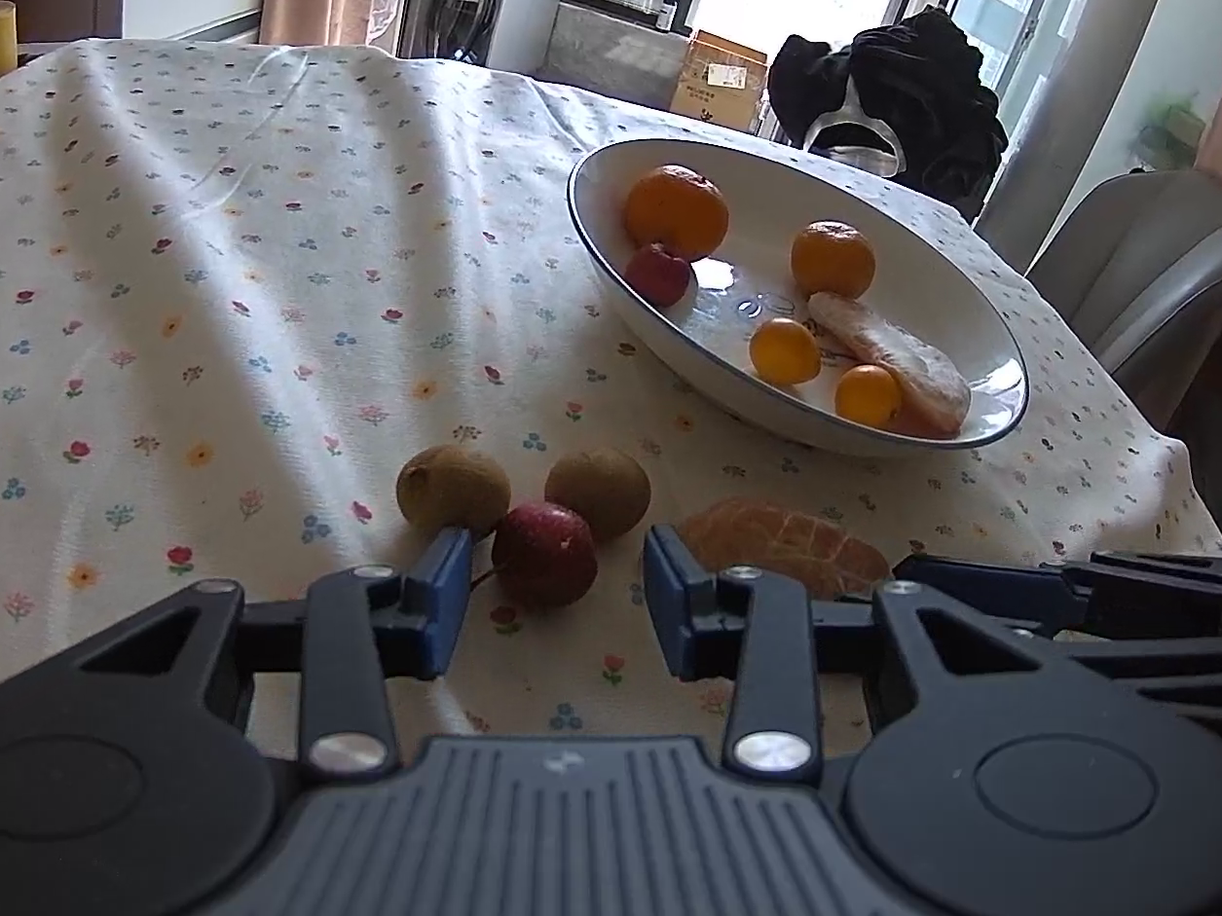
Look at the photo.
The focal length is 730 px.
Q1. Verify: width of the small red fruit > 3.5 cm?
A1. No.

